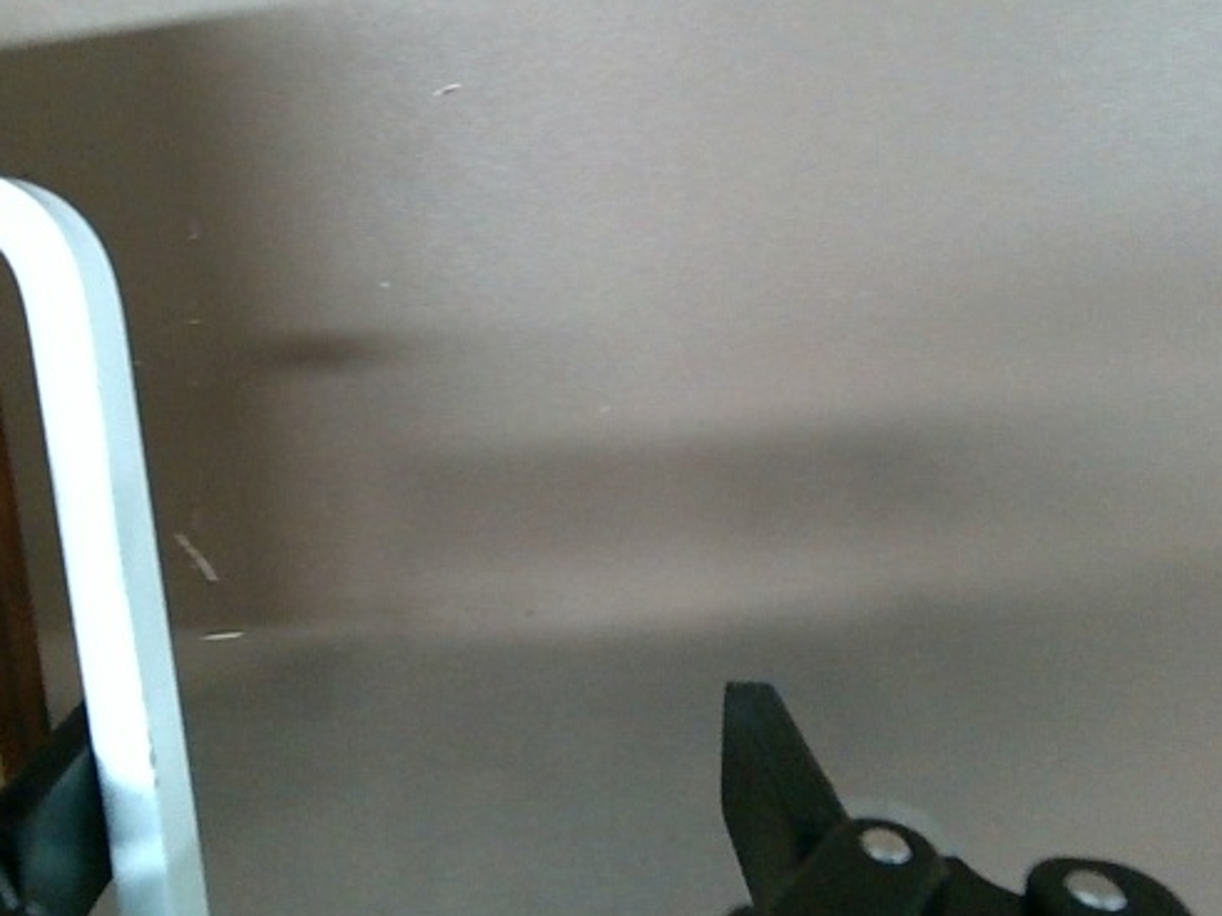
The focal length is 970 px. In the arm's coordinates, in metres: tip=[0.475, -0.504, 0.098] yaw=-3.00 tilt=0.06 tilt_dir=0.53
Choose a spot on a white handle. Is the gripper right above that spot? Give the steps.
White handle: pixel (98, 553)
Spot straight below the gripper: (486, 521)
Gap right in the picture ≈ -0.038 m
Gap up in the picture ≈ 0.040 m, after correcting for the viewing angle (in raw pixels, the point is below the landing spot)
Picture right, in the arm's axes = (cos(yaw), sin(yaw)) = (cos(-3.00), sin(-3.00)) = (-0.990, -0.141)
Picture up, in the arm's axes = (-sin(yaw), cos(yaw)) = (0.141, -0.990)
Move = gap right * picture right + gap up * picture up = -0.038 * (-0.990, -0.141) + 0.040 * (0.141, -0.990) = (0.043, -0.034) m
Goal = tip + move = (0.475, -0.504) + (0.043, -0.034) = (0.518, -0.538) m
Length of the move = sqrt(0.043^2 + (-0.034)^2) = 0.055 m
Lined up (within 0.02 m)? 0.055 >= 0.02, so no
